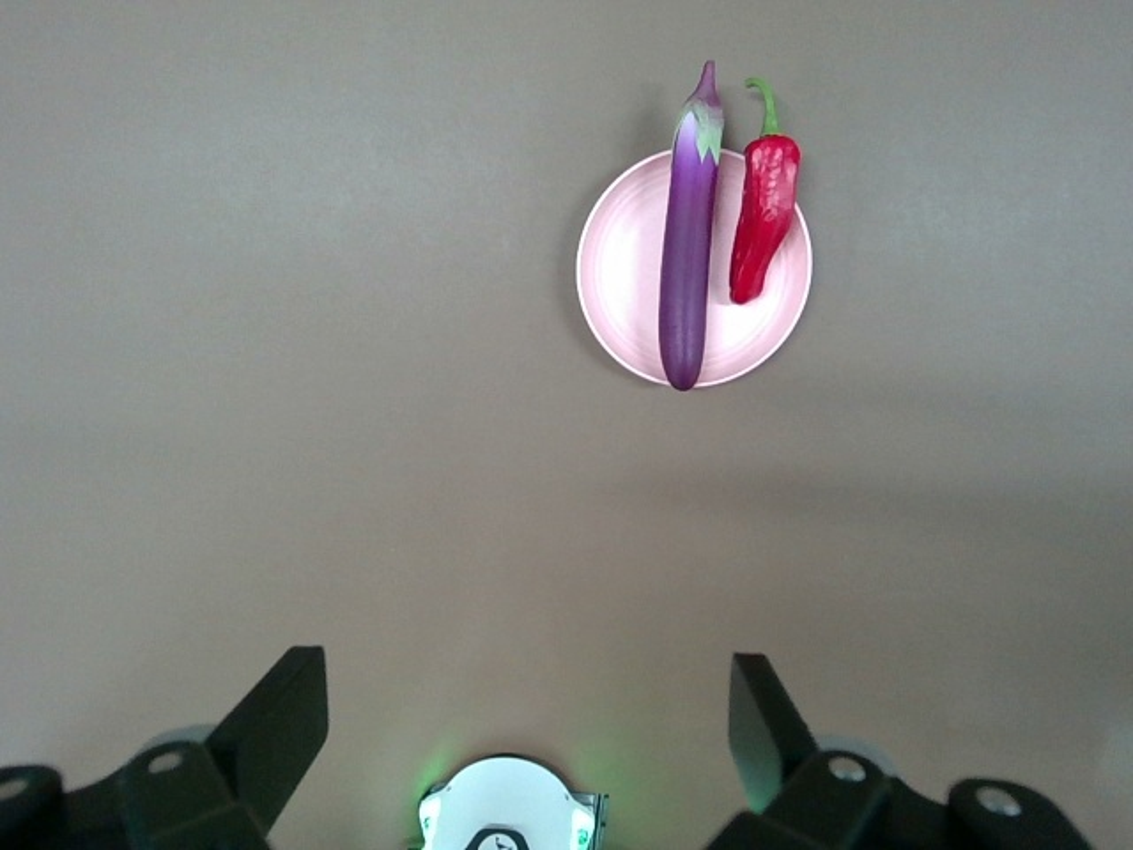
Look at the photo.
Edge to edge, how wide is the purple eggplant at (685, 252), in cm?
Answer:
3.5
